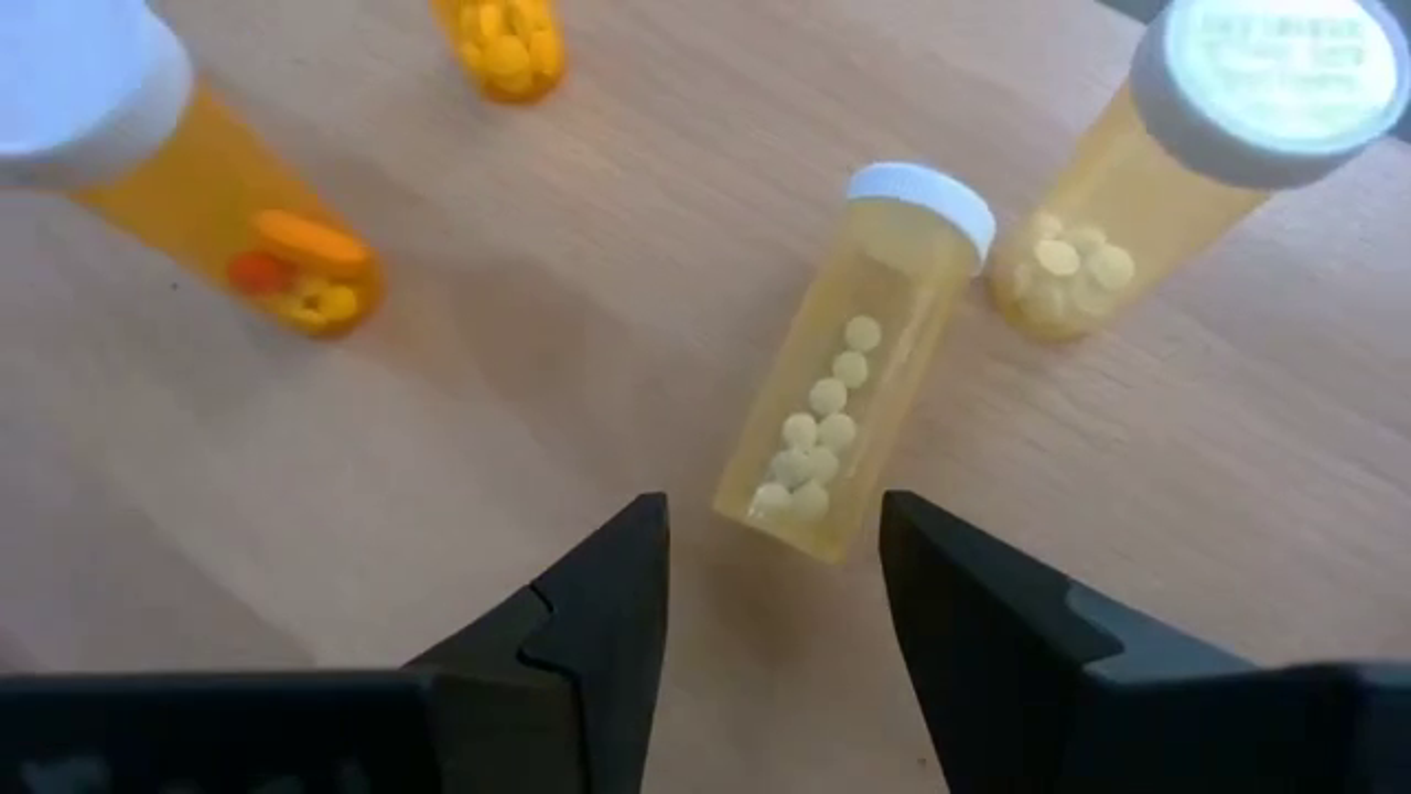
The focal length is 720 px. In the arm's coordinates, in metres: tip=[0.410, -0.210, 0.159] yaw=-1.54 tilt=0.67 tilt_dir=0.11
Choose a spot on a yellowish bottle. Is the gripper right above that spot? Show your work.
Yellowish bottle: at (796, 492)
Where the gripper would land: (787, 519)
Gap right in the picture: about 0.001 m
Gap up in the picture: about 0.004 m
Picture right, in the arm's axes = (cos(yaw), sin(yaw)) = (cos(-1.54), sin(-1.54)) = (0.031, -1.000)
Picture up, in the arm's axes = (-sin(yaw), cos(yaw)) = (1.000, 0.031)
Move = gap right * picture right + gap up * picture up = 0.001 * (0.031, -1.000) + 0.004 * (1.000, 0.031) = (0.004, -0.001) m
Target = tip + move = (0.410, -0.210) + (0.004, -0.001) = (0.414, -0.211) m
Distance to move = sqrt(0.004^2 + (-0.001)^2) = 0.004 m
Lined up (within 0.02 m)? 0.004 < 0.02, so yes
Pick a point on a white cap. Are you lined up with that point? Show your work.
White cap: at (1271, 78)
Where the gripper would land: (787, 519)
Gap right in the picture: about 0.052 m
Gap up in the picture: about 0.040 m
Picture right, in the arm's axes = (cos(yaw), sin(yaw)) = (cos(-1.54), sin(-1.54)) = (0.031, -1.000)
Picture up, in the arm's axes = (-sin(yaw), cos(yaw)) = (1.000, 0.031)
Move = gap right * picture right + gap up * picture up = 0.052 * (0.031, -1.000) + 0.040 * (1.000, 0.031) = (0.042, -0.051) m
Target = tip + move = (0.410, -0.210) + (0.042, -0.051) = (0.452, -0.261) m
Distance to move = sqrt(0.042^2 + (-0.051)^2) = 0.066 m
Lined up (within 0.02 m)? 0.066 >= 0.02, so no
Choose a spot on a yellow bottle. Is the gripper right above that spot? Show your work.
Yellow bottle: at (508, 34)
Where the gripper would land: (787, 519)
Gap right in the picture: about -0.052 m
Gap up in the picture: about 0.095 m
Picture right, in the arm's axes = (cos(yaw), sin(yaw)) = (cos(-1.54), sin(-1.54)) = (0.031, -1.000)
Picture up, in the arm's axes = (-sin(yaw), cos(yaw)) = (1.000, 0.031)
Move = gap right * picture right + gap up * picture up = -0.052 * (0.031, -1.000) + 0.095 * (1.000, 0.031) = (0.093, 0.055) m
Target = tip + move = (0.410, -0.210) + (0.093, 0.055) = (0.503, -0.155) m
Distance to move = sqrt(0.093^2 + 0.055^2) = 0.108 m
Lined up (within 0.02 m)? 0.108 >= 0.02, so no
